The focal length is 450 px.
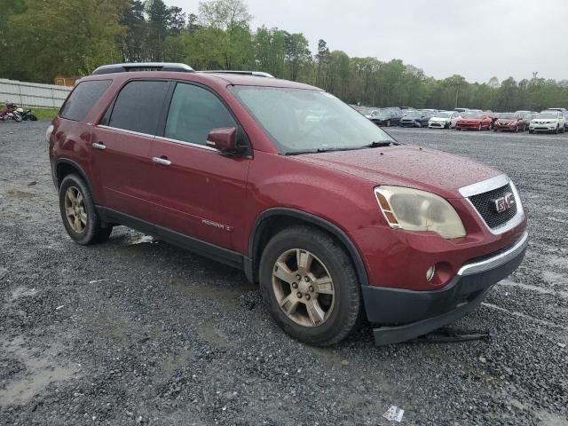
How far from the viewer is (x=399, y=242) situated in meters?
2.62

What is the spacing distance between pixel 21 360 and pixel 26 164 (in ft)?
32.0

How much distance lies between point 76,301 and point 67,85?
49011mm

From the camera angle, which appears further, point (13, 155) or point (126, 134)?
point (13, 155)

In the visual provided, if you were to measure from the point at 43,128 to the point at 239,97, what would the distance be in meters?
22.6

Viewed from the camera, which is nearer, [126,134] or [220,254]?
[220,254]

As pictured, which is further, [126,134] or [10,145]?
[10,145]

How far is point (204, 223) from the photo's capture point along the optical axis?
3.62 m

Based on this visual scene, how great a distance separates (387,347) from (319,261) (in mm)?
821

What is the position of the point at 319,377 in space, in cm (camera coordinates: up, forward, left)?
(-101, 278, -22)

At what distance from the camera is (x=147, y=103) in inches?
166

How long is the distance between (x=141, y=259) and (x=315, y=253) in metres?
2.52

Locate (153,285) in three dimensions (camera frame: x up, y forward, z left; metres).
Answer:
(-0.66, 4.10, 1.18)

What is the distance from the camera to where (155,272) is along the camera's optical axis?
14.4 ft

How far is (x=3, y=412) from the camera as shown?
2426mm

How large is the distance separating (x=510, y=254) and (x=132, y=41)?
86064 millimetres

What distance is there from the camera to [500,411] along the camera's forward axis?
249 centimetres

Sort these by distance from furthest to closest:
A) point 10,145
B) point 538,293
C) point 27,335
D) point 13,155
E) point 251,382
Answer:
point 10,145 → point 13,155 → point 538,293 → point 27,335 → point 251,382

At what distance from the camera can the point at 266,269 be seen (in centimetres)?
325

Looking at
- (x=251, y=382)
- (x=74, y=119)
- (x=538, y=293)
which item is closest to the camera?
(x=251, y=382)

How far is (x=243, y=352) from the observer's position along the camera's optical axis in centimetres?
303

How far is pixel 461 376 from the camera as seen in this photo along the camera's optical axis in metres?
2.81

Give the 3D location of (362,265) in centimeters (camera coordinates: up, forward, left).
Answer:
(-32, 274, -48)
